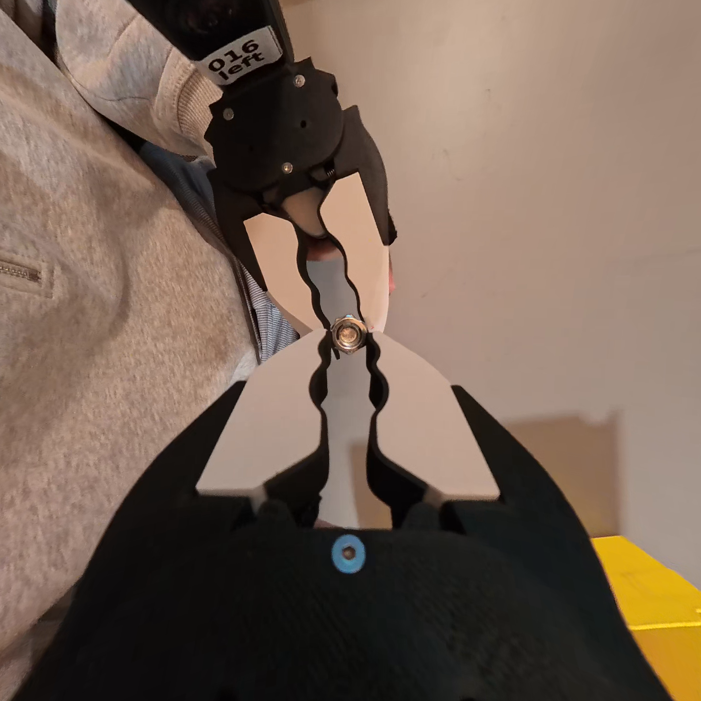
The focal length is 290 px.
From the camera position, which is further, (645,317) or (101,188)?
(645,317)

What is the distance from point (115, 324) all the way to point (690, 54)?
566 mm

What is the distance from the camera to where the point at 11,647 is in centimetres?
16.2

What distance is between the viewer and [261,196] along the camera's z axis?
0.553 ft

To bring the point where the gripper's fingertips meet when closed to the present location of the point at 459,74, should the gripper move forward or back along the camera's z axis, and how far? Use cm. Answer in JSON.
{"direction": "forward", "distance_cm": 13.2}

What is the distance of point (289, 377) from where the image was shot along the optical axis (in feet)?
0.319

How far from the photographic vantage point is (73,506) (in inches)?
7.24

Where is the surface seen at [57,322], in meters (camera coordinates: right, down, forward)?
(-0.195, -0.019, 0.195)

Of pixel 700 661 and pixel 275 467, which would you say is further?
pixel 700 661

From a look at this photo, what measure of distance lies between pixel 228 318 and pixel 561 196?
13.73 inches

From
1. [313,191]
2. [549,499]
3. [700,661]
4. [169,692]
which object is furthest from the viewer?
[700,661]

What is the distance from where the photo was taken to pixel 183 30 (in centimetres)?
10.4

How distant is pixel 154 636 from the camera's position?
0.135 ft

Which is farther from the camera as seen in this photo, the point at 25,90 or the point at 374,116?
the point at 374,116

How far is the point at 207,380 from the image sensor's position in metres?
0.268

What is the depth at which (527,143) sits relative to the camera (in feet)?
0.929

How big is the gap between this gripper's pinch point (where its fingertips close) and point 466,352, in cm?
20.9

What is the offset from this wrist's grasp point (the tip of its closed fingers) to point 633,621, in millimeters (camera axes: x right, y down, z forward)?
(225, 223, 88)

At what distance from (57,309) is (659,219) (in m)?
0.513

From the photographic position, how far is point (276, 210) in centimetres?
17.6

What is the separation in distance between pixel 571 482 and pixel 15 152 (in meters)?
0.554

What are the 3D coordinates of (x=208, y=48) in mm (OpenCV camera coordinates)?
(-57, -121, 117)

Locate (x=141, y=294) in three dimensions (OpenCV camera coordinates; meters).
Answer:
(-0.193, -0.052, 0.272)

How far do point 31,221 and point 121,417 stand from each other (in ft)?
0.481

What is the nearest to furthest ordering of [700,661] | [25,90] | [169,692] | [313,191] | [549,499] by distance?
[169,692] < [549,499] < [313,191] < [25,90] < [700,661]

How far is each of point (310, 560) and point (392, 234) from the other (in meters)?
0.183

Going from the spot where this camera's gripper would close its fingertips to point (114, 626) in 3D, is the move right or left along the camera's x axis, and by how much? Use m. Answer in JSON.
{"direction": "left", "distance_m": 0.033}
